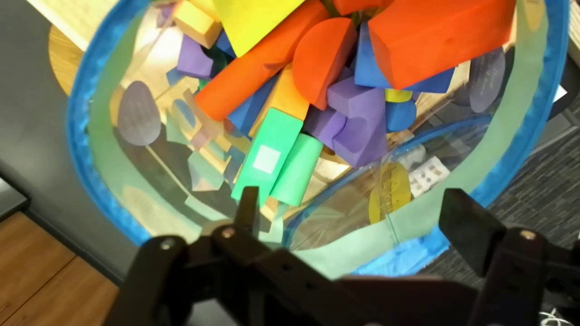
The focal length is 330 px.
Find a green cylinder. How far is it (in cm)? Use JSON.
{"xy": [299, 170], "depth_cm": 35.9}
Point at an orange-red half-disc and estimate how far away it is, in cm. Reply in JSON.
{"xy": [320, 59], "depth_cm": 30.6}
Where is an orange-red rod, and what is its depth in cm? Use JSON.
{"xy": [267, 63], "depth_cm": 32.4}
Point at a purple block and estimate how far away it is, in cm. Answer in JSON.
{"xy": [362, 126], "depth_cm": 32.7}
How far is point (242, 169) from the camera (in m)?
0.355
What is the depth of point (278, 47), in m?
0.316
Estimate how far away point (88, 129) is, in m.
0.266
